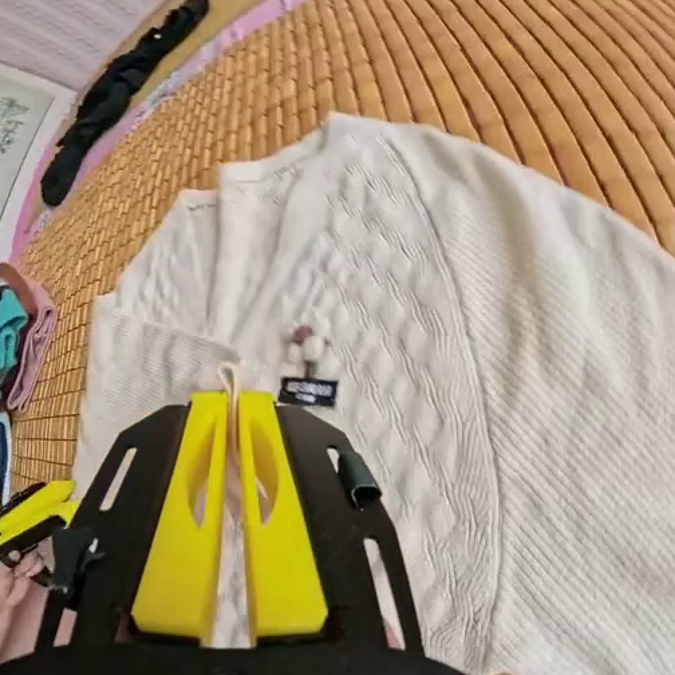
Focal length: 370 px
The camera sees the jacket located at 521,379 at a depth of one hundred ninety-nine millimetres.
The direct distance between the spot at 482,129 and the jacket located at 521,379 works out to one hundred ninety-two millimetres.
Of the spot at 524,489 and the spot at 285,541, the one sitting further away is the spot at 524,489.
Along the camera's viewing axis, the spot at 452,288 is two hundred thirty-one millimetres out.
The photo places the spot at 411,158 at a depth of two hundred eighty-two millimetres.
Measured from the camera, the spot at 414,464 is two hundred eleven millimetres away.
